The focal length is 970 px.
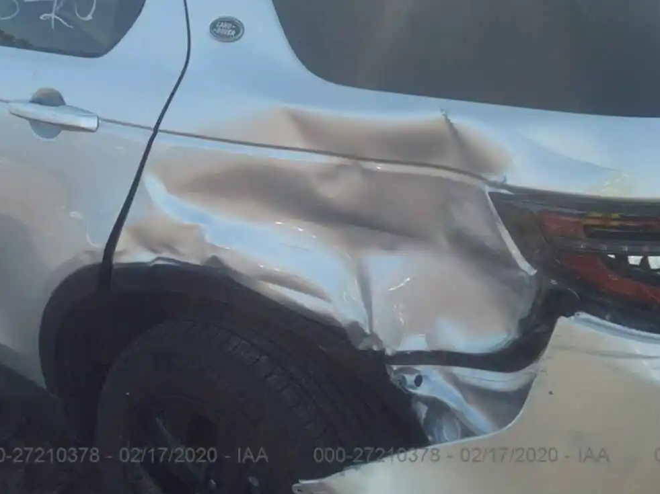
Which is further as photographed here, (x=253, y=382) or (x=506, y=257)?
(x=253, y=382)

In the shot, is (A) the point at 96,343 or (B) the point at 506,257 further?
(A) the point at 96,343

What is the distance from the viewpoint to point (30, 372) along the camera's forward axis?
8.57 feet

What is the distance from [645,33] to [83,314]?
1.41 metres

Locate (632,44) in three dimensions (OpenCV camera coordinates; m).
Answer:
(0.50, -0.34, 1.61)

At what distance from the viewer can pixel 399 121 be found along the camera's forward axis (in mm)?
1711

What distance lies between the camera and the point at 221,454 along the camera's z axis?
2.17 metres

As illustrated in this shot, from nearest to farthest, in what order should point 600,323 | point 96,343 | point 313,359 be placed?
point 600,323 → point 313,359 → point 96,343

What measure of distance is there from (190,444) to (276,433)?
1.27 ft

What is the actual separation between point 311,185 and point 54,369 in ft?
3.34

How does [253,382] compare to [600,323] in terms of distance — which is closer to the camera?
[600,323]

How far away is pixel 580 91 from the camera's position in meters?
1.60

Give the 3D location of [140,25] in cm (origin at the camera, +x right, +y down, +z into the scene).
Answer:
(-42, -49, 213)

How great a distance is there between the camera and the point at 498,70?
5.47 feet

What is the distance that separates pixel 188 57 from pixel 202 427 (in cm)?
83

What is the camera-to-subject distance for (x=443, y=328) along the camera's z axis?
1738 millimetres

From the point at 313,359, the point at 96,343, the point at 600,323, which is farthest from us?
the point at 96,343

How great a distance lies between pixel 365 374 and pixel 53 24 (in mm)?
1188

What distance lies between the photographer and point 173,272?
2.05 m

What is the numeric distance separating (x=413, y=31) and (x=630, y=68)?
15.5 inches

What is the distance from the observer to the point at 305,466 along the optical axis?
1927 mm

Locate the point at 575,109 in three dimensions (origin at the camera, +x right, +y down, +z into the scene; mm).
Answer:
(400, -226, 1587)

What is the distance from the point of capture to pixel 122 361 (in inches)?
87.9
